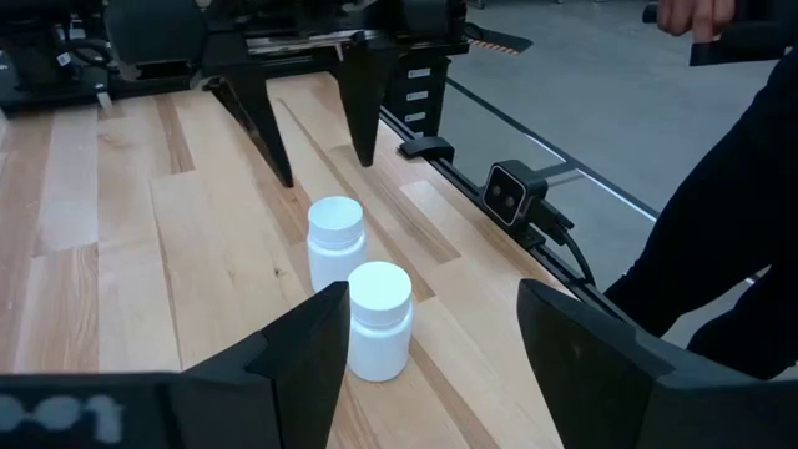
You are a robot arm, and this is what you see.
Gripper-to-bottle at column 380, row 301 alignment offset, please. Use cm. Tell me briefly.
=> Go 2.1 cm left and 5.3 cm down.
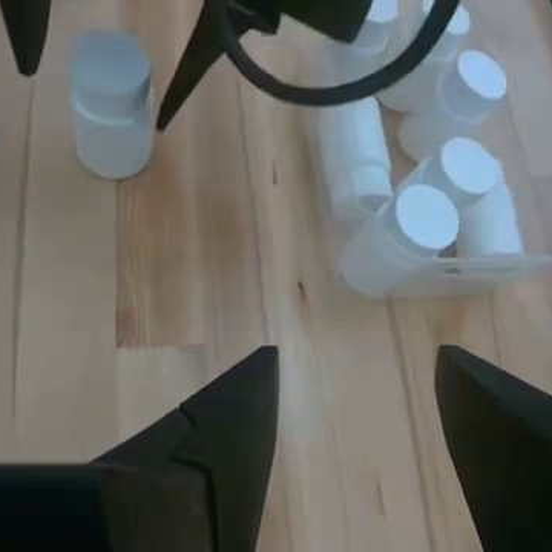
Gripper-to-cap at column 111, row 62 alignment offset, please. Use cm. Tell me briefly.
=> Go 10.1 cm left and 6.9 cm up.
